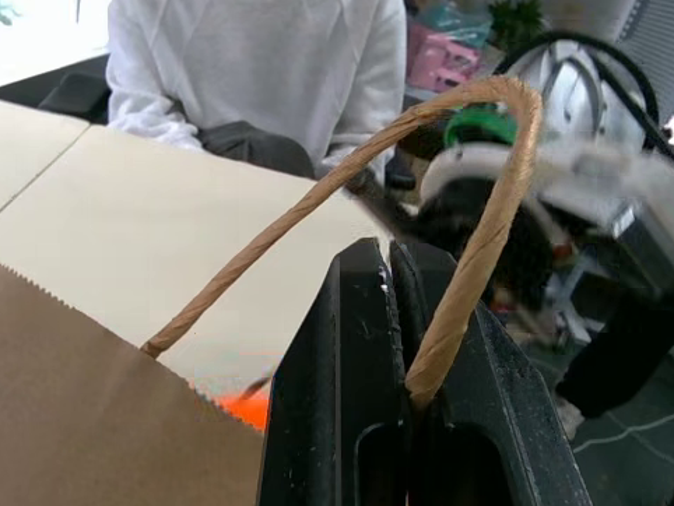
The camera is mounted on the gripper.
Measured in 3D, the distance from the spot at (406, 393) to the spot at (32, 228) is 45.1 cm.
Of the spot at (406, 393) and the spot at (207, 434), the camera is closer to the spot at (406, 393).
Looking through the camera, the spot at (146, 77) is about 85.3 cm away.
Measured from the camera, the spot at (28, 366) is 11.4 cm away.
